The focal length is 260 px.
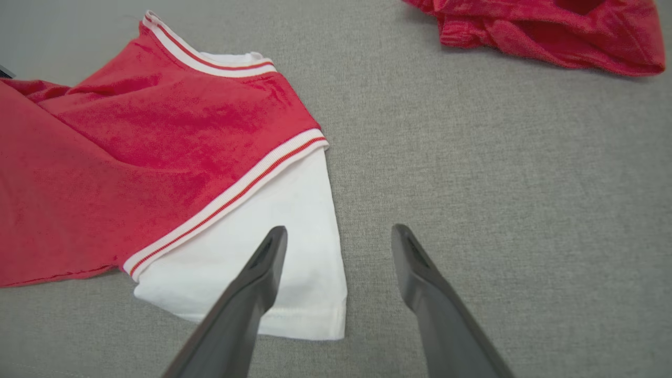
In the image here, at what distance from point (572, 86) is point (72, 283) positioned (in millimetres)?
384

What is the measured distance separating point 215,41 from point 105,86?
12.0 centimetres

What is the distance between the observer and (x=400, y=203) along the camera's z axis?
0.155 meters

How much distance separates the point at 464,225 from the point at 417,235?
27 millimetres

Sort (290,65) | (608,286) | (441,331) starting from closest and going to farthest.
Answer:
1. (441,331)
2. (608,286)
3. (290,65)

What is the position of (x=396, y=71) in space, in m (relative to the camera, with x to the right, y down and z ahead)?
(0.046, -0.103, 0.190)

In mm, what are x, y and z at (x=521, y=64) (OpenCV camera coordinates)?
(128, -100, 171)

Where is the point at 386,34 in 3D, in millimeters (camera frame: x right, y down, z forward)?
(43, -144, 209)

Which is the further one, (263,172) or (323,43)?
(323,43)

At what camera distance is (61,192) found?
0.556 feet

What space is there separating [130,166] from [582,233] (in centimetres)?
26.9

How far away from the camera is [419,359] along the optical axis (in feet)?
0.422

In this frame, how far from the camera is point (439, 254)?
0.142 meters

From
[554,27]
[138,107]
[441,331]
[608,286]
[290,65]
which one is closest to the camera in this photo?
[441,331]

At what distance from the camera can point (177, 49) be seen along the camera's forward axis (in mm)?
231

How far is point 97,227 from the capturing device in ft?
0.563

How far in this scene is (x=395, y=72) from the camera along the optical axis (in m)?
0.190

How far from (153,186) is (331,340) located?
0.150 m

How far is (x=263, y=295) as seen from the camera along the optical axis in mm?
80

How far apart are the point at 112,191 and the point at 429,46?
24.8 cm

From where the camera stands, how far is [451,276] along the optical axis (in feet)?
0.454

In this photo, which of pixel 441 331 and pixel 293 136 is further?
pixel 293 136

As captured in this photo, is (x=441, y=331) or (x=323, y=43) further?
(x=323, y=43)
